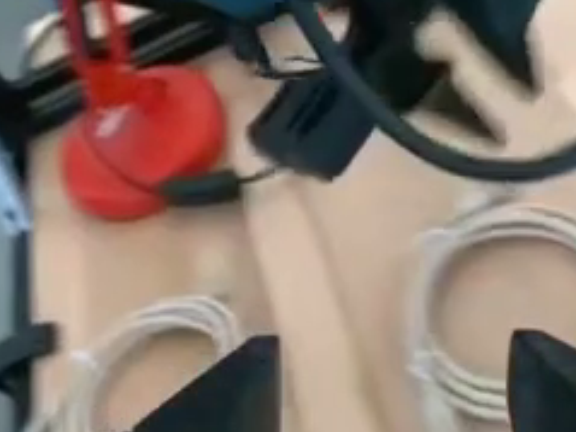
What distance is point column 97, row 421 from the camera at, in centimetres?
52 cm
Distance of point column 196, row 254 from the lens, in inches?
23 in
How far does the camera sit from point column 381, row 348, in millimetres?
470 mm
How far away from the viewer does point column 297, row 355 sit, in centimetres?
49 cm
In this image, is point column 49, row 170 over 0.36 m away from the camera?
yes
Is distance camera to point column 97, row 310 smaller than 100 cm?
yes
